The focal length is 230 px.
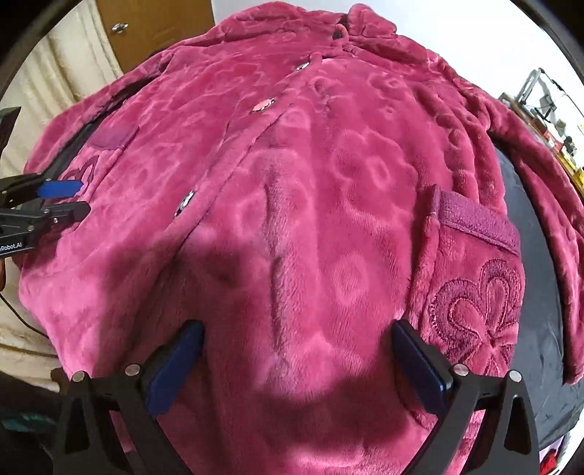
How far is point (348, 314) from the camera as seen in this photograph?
0.346 feet

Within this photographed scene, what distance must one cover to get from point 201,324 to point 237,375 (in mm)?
31

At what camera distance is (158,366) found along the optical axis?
6.9 cm

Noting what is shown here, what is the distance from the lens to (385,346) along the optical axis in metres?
0.104

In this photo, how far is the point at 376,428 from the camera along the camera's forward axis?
8.4cm

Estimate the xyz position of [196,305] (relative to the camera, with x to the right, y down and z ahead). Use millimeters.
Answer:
(-50, 24, 107)

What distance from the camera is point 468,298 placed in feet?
0.308

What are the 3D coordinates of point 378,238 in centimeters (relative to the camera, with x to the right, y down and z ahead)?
(4.7, -1.1, 11.7)

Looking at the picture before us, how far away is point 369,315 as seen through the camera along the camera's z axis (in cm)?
10.6

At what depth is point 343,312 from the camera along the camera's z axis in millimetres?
106

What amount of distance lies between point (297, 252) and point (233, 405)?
0.265ft

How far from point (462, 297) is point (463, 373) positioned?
0.048 metres

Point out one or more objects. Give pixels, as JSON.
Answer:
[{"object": "wooden door", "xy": [160, 22]}, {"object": "button placket", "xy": [233, 154]}]

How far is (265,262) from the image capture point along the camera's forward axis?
10.9 cm
